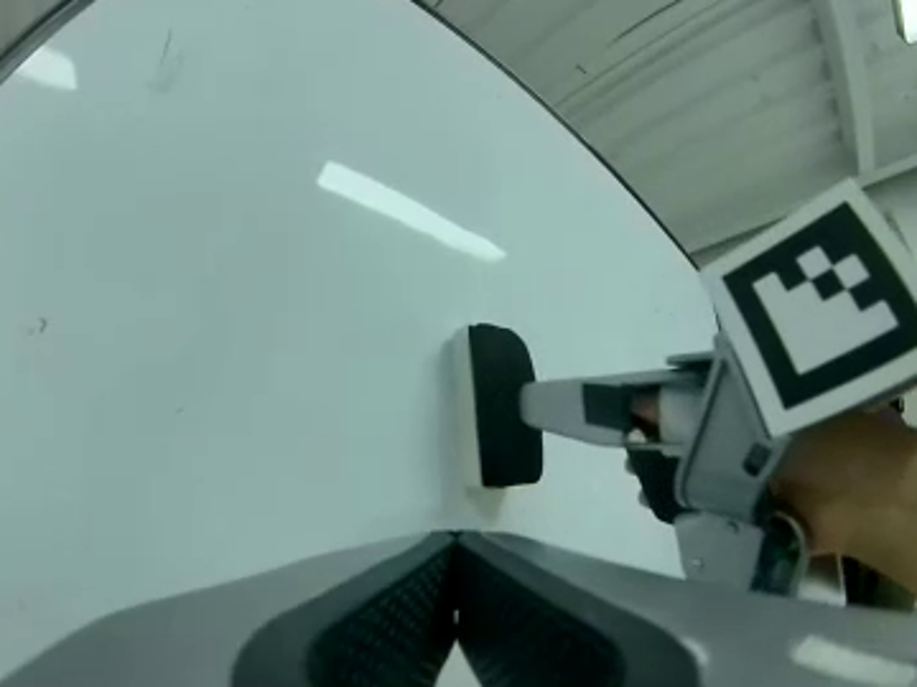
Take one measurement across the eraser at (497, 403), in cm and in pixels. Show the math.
Actual span ~ 10.7 cm
Endpoints: (490, 323), (505, 487)
Span in pixels = sqrt((505 - 490)**2 + (487 - 323)**2) = 165 px
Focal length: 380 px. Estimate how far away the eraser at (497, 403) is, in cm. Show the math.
Distance from the camera = focal length * actual span / span in pixels = 380 * 10.7 / 165 = 24.6 cm
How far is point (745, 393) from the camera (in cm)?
10.9
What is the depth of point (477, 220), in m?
0.32
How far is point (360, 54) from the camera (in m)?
0.28
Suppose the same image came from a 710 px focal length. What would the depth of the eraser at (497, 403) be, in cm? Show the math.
Distance from the camera = focal length * actual span / span in pixels = 710 * 10.7 / 165 = 46.0 cm
